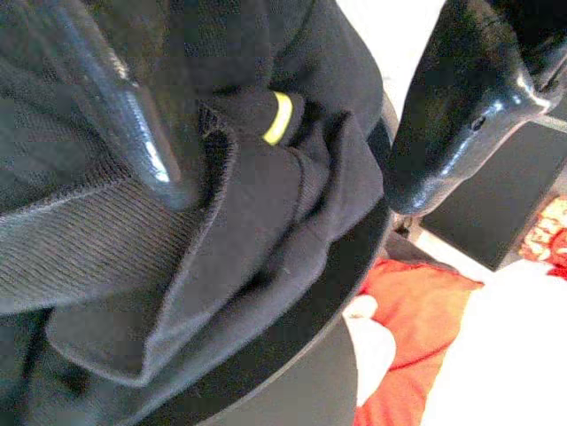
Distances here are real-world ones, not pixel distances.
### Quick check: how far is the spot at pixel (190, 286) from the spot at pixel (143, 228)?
Straight line: 2.2 centimetres.

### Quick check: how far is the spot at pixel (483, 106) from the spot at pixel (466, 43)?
Straight line: 1.3 centimetres.

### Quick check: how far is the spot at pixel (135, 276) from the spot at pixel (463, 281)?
Straight line: 87.4 centimetres.

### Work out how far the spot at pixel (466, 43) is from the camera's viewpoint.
It's about 6.4 centimetres away.

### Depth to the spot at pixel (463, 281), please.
Around 82.9 centimetres.

